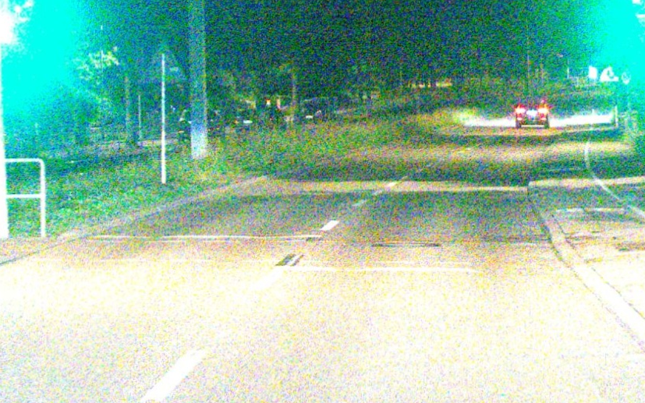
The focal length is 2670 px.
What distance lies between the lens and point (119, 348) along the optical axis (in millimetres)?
17857

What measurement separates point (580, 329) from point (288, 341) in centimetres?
227

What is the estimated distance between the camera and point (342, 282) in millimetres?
24748

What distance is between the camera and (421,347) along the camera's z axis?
17.9 m

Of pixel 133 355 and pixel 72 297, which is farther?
pixel 72 297

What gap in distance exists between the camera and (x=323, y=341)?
719 inches

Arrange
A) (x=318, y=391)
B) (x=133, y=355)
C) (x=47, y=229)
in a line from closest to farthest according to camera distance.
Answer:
(x=318, y=391), (x=133, y=355), (x=47, y=229)

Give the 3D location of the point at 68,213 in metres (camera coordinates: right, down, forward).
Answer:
(-3.49, 0.16, 36.83)

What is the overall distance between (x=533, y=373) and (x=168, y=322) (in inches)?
175

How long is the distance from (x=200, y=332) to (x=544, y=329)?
2.49 m

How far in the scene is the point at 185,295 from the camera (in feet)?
74.6

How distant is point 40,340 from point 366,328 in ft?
8.07

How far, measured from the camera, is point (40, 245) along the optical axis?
3021cm

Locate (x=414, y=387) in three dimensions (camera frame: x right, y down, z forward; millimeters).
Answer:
(530, 1066, 15414)

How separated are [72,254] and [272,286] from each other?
6008 millimetres

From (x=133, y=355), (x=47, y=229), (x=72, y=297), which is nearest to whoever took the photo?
(x=133, y=355)

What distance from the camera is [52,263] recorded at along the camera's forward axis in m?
27.5

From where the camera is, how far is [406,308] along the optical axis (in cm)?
2131

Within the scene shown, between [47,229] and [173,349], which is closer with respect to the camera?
[173,349]

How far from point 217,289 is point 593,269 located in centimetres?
478

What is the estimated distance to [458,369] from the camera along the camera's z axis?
53.6 feet

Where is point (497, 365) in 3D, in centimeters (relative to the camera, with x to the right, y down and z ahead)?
(109, 101, 1669)
